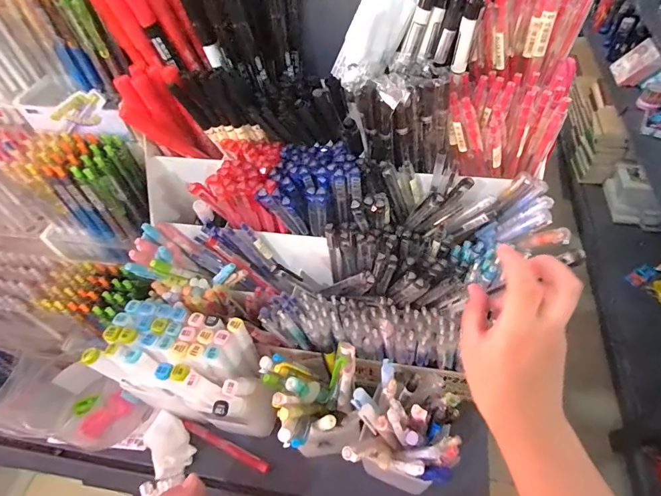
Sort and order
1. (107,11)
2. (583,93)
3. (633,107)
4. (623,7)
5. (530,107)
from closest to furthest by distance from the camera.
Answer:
(530,107) → (107,11) → (633,107) → (623,7) → (583,93)

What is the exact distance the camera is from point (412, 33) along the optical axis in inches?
12.16

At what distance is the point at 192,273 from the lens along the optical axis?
437 millimetres

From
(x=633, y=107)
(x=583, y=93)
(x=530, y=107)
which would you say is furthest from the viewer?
(x=583, y=93)

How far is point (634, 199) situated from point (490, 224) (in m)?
1.695

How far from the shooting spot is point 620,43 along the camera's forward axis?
1761mm

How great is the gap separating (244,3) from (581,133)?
2055 millimetres

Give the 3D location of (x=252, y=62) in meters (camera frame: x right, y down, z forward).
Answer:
(-0.072, -0.175, 0.360)

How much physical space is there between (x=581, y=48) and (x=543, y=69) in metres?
2.371

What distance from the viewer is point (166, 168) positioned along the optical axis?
42.3 centimetres

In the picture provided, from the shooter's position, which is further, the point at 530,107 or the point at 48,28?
the point at 48,28

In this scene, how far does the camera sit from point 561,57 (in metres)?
0.299

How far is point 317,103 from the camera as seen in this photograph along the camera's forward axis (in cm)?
34.4

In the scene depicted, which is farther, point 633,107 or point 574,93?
point 574,93

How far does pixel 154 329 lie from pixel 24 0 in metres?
0.321

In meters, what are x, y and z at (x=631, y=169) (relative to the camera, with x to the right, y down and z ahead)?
(1.300, -0.338, 1.546)

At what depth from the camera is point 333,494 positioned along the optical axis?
0.424 metres

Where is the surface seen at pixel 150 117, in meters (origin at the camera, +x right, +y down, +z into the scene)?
(-0.175, -0.128, 0.381)

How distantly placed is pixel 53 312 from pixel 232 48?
0.341m

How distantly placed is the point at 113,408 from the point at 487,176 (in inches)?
19.71

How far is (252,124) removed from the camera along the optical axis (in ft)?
1.222

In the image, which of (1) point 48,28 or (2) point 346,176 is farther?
(1) point 48,28

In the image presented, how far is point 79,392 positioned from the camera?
499mm
